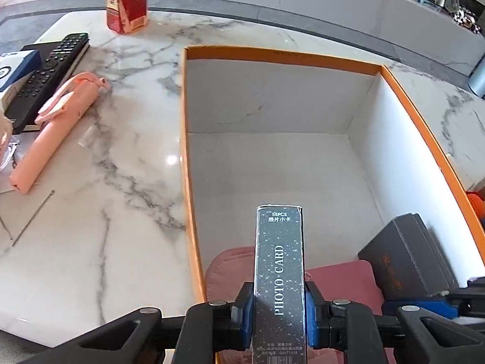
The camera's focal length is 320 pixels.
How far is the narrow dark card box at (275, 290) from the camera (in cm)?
13.8
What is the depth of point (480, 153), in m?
0.512
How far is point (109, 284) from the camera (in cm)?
25.9
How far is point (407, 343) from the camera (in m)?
0.082
